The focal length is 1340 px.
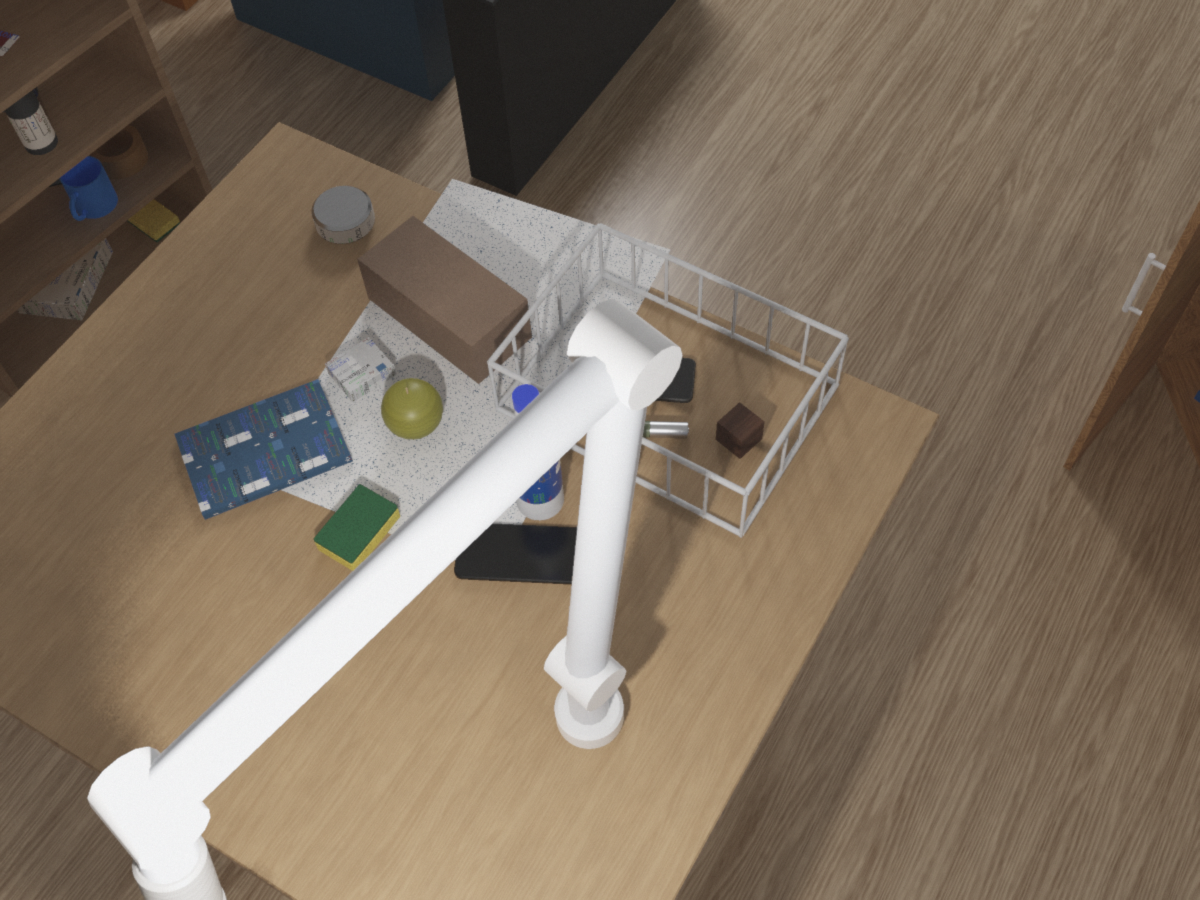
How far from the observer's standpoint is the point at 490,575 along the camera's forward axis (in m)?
1.603

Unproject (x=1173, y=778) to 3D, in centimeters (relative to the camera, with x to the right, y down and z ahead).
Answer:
(93.5, 53.6, 218.4)

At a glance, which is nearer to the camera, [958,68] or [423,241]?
[423,241]

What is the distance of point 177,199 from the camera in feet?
9.493

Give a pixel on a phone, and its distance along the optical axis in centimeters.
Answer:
[520, 554], 161.7 centimeters

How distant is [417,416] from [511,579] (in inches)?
9.41

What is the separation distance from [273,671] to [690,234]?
200.8cm

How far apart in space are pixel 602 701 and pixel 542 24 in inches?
65.93

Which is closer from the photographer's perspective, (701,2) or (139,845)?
(139,845)

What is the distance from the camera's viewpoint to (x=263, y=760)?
4.925 feet

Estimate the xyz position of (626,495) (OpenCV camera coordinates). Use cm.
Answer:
(2.2, 3.8, 111.9)

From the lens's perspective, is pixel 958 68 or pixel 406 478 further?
pixel 958 68

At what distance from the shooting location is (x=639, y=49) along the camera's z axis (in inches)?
122.74

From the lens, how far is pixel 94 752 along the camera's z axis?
1512 mm

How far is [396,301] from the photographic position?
1769 mm

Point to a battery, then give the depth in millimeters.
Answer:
(665, 429), 1691 millimeters

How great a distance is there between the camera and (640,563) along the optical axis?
161.5cm

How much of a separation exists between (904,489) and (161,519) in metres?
1.377

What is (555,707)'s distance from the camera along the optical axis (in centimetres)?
149.0
